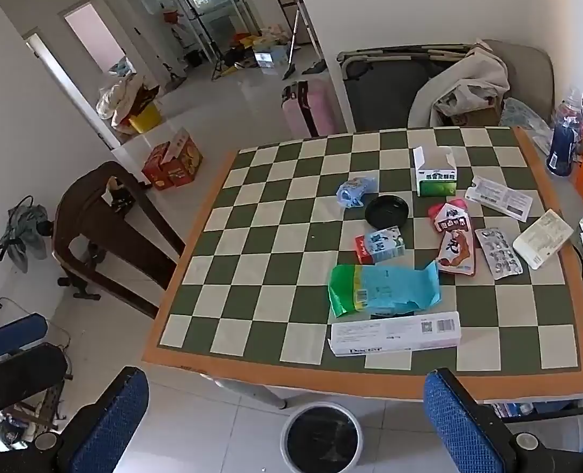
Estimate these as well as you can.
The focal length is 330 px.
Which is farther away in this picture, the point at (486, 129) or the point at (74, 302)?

the point at (74, 302)

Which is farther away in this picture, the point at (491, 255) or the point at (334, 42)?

the point at (334, 42)

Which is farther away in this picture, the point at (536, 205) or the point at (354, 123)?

the point at (354, 123)

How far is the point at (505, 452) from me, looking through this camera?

6.5 cm

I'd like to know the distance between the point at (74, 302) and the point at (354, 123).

226.4 cm

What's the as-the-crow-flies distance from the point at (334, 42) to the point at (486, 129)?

88.1 cm

